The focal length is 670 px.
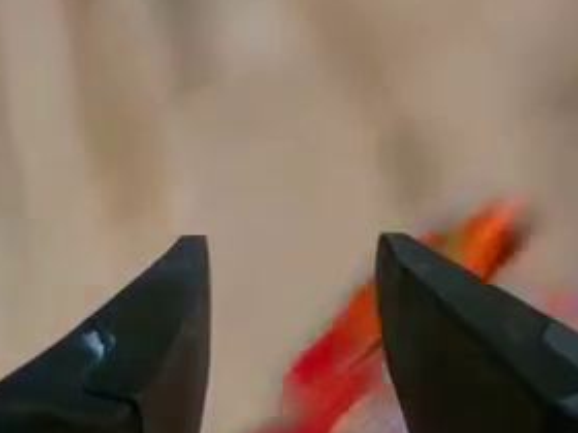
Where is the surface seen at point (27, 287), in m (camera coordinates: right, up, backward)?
(-0.129, -0.035, -0.327)

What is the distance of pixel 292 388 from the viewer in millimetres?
250

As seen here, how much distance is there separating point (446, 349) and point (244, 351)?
7.65 inches

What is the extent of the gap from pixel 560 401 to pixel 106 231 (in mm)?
277

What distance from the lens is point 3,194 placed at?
35.2 centimetres

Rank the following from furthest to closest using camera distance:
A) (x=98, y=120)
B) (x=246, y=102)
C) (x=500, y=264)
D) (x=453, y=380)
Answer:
(x=98, y=120)
(x=246, y=102)
(x=500, y=264)
(x=453, y=380)

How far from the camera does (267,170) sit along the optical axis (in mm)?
292

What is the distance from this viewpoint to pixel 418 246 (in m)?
0.106

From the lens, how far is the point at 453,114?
266 mm

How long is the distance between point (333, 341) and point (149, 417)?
189 mm

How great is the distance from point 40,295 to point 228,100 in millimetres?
131

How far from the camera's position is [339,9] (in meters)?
0.299

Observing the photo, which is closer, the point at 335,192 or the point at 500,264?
the point at 500,264

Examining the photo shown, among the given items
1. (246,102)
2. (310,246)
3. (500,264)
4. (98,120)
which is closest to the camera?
(500,264)

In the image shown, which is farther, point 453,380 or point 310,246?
point 310,246

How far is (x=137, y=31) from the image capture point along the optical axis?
34.5 centimetres

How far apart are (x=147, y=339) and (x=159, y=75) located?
277 millimetres

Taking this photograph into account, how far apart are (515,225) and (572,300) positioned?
3.1 cm

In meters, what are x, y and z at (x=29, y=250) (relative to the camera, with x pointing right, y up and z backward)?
(-0.131, -0.017, -0.334)

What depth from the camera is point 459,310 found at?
8.4cm

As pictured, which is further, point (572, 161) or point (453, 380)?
point (572, 161)

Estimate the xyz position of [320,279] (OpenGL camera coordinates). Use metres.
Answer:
(0.012, -0.024, -0.270)

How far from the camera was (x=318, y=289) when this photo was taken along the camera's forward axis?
0.883ft
